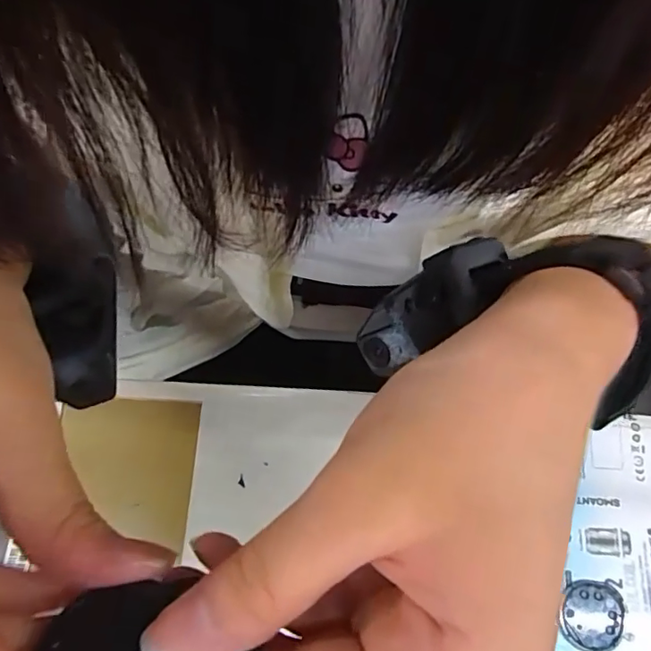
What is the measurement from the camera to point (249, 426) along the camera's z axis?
25.3 cm

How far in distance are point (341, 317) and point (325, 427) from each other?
0.267 ft

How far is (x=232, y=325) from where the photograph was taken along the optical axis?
32.7 cm

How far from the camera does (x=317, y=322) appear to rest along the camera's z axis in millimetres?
314

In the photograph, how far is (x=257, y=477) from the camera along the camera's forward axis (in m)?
0.245

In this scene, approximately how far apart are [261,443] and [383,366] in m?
0.087

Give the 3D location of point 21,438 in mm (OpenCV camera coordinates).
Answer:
(-65, 25, 111)

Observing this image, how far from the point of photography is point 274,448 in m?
0.249

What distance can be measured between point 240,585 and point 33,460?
0.054m

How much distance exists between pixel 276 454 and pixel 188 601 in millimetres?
152

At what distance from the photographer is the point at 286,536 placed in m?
0.092

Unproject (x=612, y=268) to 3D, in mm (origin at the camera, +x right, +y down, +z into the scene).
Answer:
(78, -14, 145)

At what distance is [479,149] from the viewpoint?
8.01 inches

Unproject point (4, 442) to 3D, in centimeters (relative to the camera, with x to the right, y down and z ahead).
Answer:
(-6.7, 2.5, 10.9)

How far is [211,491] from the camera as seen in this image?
0.796ft

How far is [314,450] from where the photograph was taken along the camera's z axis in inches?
9.71

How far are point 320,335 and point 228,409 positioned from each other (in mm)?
83
